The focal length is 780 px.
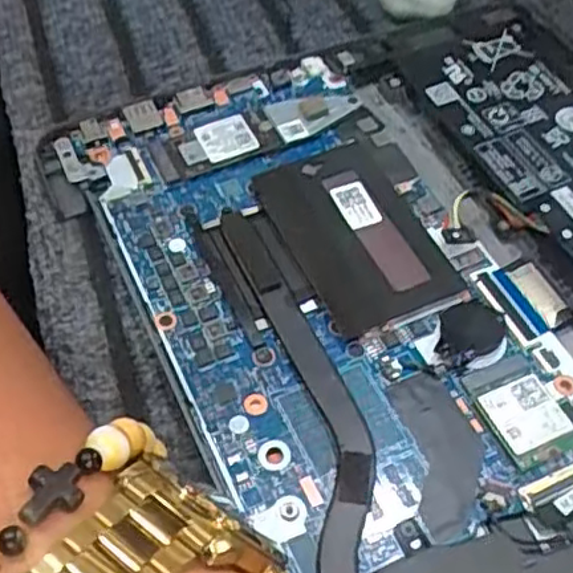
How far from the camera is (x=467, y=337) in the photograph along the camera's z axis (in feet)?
0.823

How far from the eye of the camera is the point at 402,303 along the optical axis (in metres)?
0.258

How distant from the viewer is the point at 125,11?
367mm

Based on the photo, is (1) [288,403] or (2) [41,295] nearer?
(1) [288,403]

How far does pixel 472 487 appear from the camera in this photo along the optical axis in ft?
0.727

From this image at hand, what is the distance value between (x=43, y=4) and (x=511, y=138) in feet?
0.749

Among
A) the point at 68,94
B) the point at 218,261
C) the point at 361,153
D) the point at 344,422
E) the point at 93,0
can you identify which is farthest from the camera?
the point at 93,0

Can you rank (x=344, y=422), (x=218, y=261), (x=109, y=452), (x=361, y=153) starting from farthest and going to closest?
(x=361, y=153), (x=218, y=261), (x=344, y=422), (x=109, y=452)

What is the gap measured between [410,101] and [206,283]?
12.2cm

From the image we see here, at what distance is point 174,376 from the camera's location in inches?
9.68

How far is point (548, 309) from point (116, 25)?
0.765ft

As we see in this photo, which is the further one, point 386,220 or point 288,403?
point 386,220

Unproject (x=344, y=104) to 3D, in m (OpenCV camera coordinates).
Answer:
(0.023, -0.074, 0.320)

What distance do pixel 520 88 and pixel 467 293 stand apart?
0.345 ft

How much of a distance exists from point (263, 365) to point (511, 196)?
0.112 meters

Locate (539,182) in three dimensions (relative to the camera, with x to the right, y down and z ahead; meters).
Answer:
(0.092, -0.038, 0.289)

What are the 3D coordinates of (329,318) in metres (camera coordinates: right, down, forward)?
(0.014, 0.011, 0.258)

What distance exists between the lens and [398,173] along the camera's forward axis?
29.6 cm

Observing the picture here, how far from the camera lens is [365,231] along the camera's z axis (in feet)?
0.897

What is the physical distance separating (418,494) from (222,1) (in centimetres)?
25.3

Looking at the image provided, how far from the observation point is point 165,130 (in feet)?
1.011

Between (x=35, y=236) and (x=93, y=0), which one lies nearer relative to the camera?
(x=35, y=236)

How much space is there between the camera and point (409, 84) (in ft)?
1.072
